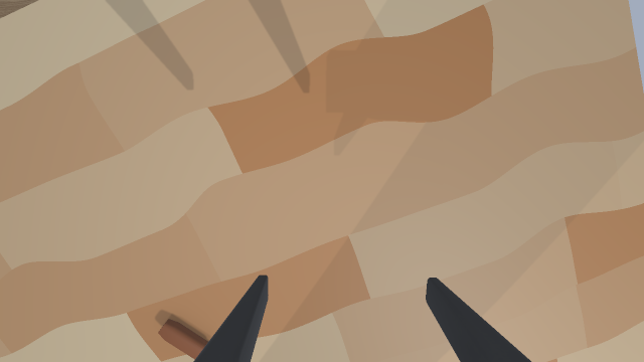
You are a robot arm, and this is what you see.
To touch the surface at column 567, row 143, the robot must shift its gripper 4.9 inches to the right, 1.6 inches up and 2.9 inches forward.
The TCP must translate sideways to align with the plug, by 3.5 inches to the left.
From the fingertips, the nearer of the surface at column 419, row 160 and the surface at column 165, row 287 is the surface at column 419, row 160.
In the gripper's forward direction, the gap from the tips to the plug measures 2.8 inches.
